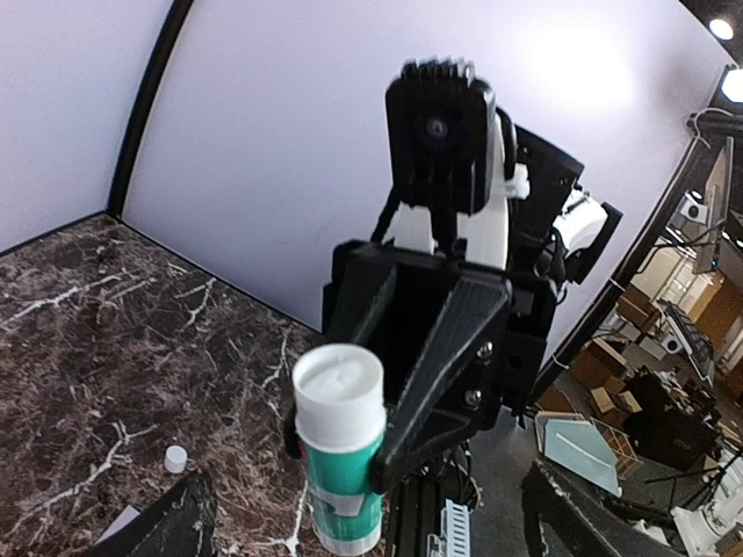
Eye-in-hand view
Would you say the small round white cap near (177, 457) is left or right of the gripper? The small round white cap near (177, 457)? left.
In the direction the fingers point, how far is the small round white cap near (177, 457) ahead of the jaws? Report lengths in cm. I'd say 19.6 cm.
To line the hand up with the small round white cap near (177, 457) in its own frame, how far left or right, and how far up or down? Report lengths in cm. Shift 20.2 cm left and 23.7 cm down.
